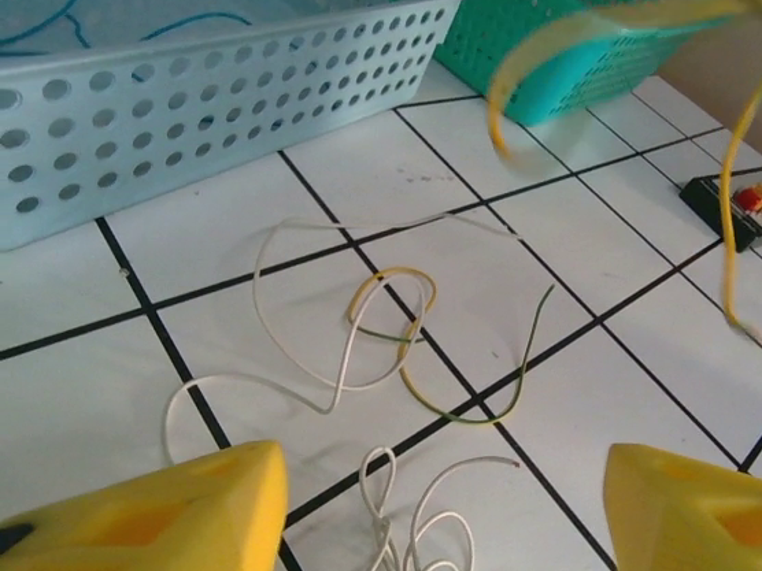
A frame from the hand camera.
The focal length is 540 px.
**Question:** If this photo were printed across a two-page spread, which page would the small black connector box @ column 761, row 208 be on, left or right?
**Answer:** right

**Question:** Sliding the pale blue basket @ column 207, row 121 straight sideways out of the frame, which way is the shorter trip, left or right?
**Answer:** left

